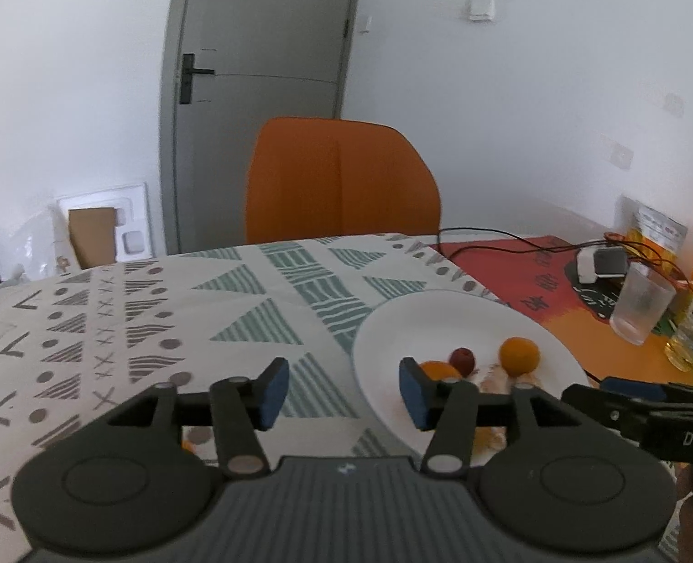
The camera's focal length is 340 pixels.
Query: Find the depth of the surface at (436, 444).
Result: 7 centimetres
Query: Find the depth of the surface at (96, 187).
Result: 118 centimetres
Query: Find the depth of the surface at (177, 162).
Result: 133 centimetres
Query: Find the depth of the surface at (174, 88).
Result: 115 centimetres
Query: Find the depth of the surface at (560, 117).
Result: 67 centimetres
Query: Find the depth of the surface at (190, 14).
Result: 100 centimetres
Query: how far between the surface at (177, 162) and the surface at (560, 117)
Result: 148 centimetres
